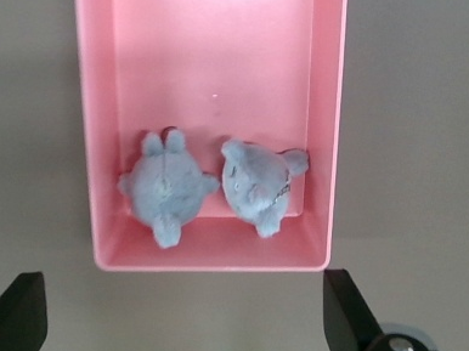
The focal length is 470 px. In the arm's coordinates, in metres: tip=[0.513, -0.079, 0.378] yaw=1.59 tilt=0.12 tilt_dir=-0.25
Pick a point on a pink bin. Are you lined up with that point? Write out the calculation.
Pink bin: pixel (214, 41)
Going straight down, the gripper lands at: (213, 82)
Offset right in the picture ≈ 0.002 m
Offset up in the picture ≈ 0.046 m
Picture right, in the arm's axes = (cos(yaw), sin(yaw)) = (cos(1.59), sin(1.59)) = (-0.019, 1.000)
Picture up, in the arm's axes = (-sin(yaw), cos(yaw)) = (-1.000, -0.019)
Move = offset right × picture right + offset up × picture up = 0.002 × (-0.019, 1.000) + 0.046 × (-1.000, -0.019) = (-0.046, 0.001) m
Target = tip + move = (0.513, -0.079) + (-0.046, 0.001) = (0.467, -0.078) m
Length of the move = √((-0.046)² + 0.001²) = 0.046 m
Lined up (within 0.02 m)? 0.046 ≥ 0.02, so no
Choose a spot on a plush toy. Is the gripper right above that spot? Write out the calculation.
Plush toy: pixel (168, 187)
Going straight down, the gripper lands at: (213, 82)
Offset right in the picture ≈ -0.047 m
Offset up in the picture ≈ -0.099 m
Picture right, in the arm's axes = (cos(yaw), sin(yaw)) = (cos(1.59), sin(1.59)) = (-0.019, 1.000)
Picture up, in the arm's axes = (-sin(yaw), cos(yaw)) = (-1.000, -0.019)
Move = offset right × picture right + offset up × picture up = -0.047 × (-0.019, 1.000) + (-0.099) × (-1.000, -0.019) = (0.100, -0.045) m
Target = tip + move = (0.513, -0.079) + (0.100, -0.045) = (0.613, -0.124) m
Length of the move = √(0.100² + (-0.045)²) = 0.110 m
Lined up (within 0.02 m)? 0.110 ≥ 0.02, so no
